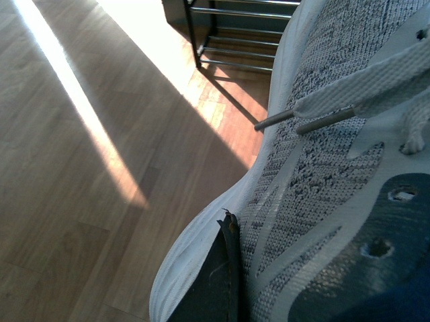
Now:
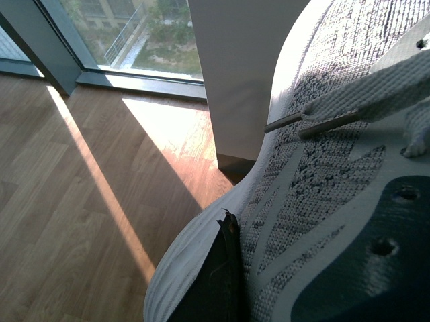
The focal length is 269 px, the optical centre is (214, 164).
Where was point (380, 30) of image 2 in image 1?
moved
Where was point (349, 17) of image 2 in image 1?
moved
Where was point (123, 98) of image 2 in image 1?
hidden
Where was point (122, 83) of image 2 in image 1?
hidden
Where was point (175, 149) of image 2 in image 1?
hidden
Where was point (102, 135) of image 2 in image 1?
hidden
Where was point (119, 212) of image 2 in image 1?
hidden
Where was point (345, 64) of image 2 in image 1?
moved
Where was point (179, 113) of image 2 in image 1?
hidden
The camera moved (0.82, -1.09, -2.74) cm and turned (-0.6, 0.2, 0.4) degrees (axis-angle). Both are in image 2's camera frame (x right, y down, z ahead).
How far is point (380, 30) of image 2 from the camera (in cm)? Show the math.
In image 1: it moved, so can't triangulate
Depth ≈ 10.1 cm
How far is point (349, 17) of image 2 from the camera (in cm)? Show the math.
In image 1: it moved, so can't triangulate
Depth ≈ 11.3 cm
